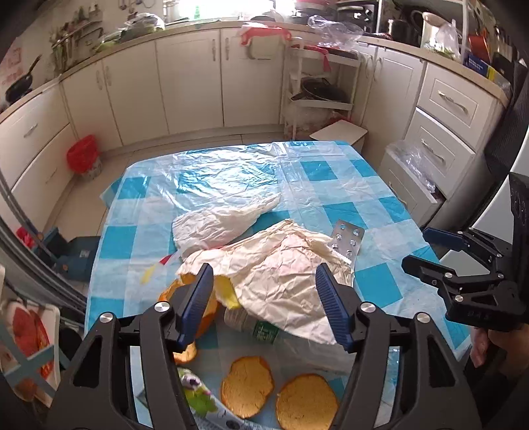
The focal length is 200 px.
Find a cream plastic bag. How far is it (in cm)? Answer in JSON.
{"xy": [210, 227], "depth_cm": 25.2}
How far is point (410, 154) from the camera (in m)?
0.627
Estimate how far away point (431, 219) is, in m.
0.636
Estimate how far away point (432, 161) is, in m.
0.564
